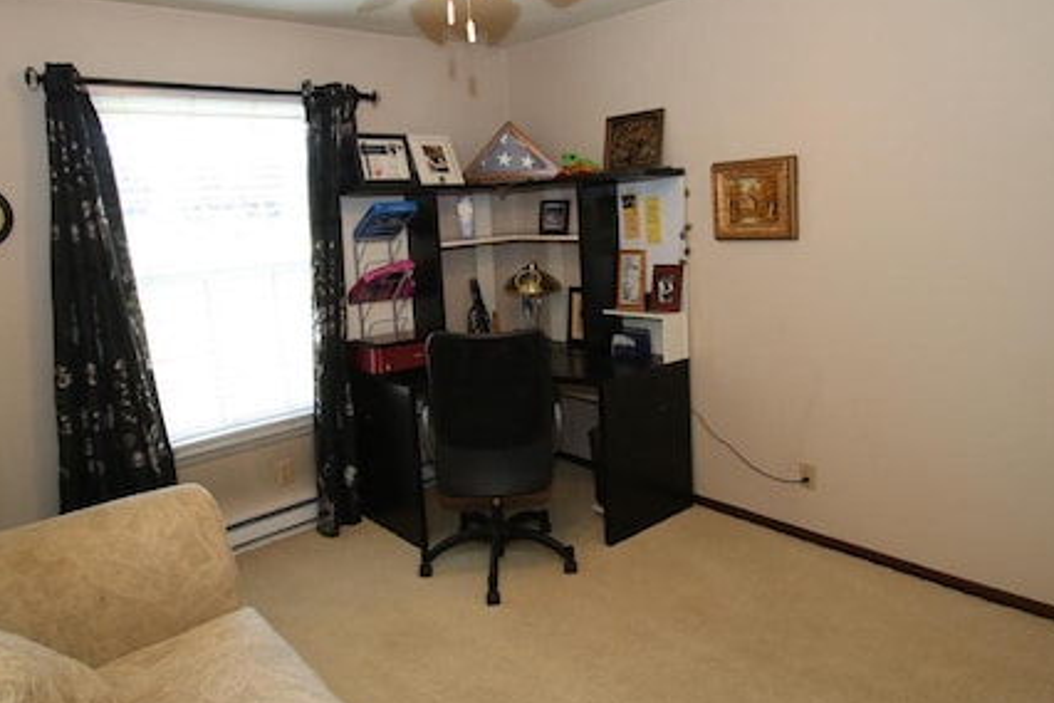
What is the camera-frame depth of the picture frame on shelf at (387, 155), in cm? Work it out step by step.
Edges: (358, 158), (409, 158)
Physical span across the line of sight ~ 25.4 cm
Span in the image = 409 - 358 = 51 px
Focal length ~ 710 px
Depth = focal length * physical span / span in the image = 710 * 25.4 / 51 = 353.6 cm
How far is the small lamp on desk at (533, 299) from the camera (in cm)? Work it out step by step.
Edges: (534, 261), (534, 329)
Physical span across the line of sight ~ 34.9 cm
Span in the image = 329 - 261 = 68 px
Depth = focal length * physical span / span in the image = 710 * 34.9 / 68 = 364.4 cm
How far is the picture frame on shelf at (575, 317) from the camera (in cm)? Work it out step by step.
Edges: (576, 285), (576, 342)
Physical span across the line of sight ~ 30.7 cm
Span in the image = 342 - 285 = 57 px
Depth = focal length * physical span / span in the image = 710 * 30.7 / 57 = 382.4 cm
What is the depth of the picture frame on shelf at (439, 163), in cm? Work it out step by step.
Edges: (407, 137), (463, 183)
Physical span across the line of sight ~ 38.2 cm
Span in the image = sqrt((463 - 407)**2 + (183 - 137)**2) = 72 px
Depth = focal length * physical span / span in the image = 710 * 38.2 / 72 = 376.7 cm
